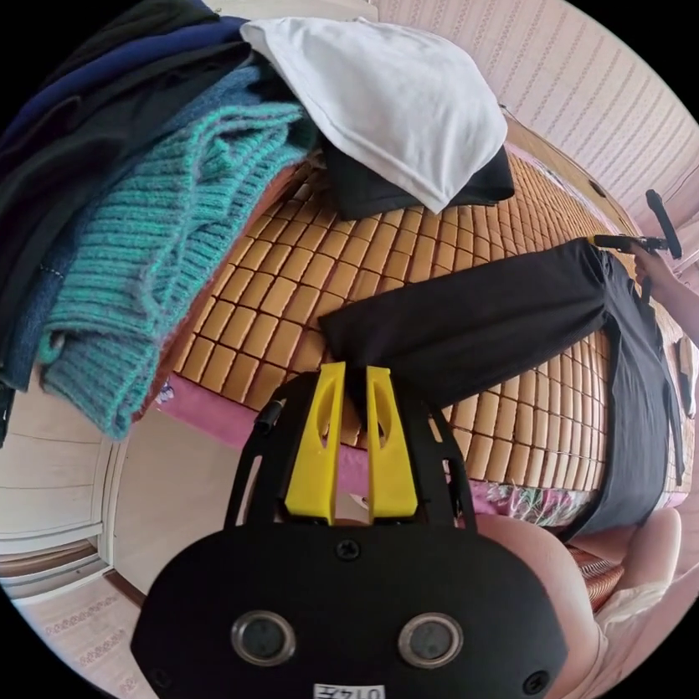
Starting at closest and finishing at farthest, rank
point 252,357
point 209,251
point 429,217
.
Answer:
point 209,251, point 252,357, point 429,217

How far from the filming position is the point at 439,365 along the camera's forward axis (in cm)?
22.1

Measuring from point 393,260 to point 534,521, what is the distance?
15.44 inches

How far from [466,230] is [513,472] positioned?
32.7cm

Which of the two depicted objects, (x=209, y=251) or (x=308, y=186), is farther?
(x=308, y=186)

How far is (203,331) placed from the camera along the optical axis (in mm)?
217

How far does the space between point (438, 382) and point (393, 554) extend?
19.2 cm

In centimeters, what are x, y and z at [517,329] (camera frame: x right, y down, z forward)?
(20.1, -2.7, 24.0)

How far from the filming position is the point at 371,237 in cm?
27.7

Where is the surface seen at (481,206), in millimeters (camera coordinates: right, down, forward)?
(233, -262, 341)

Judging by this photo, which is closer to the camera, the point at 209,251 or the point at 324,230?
the point at 209,251

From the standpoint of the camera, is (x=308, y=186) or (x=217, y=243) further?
(x=308, y=186)

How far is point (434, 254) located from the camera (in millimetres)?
276

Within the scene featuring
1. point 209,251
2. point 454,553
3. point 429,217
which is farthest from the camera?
point 429,217

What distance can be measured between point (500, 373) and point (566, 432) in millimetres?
139

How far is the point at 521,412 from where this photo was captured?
21.5cm

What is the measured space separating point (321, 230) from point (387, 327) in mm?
150

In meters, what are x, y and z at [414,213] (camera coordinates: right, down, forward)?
(0.092, -0.198, 0.303)

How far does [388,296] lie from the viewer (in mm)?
243

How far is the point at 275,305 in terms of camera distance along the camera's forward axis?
0.759 feet

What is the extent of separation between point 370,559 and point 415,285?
0.251m

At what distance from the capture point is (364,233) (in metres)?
0.277

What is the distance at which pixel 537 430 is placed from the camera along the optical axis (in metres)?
0.209
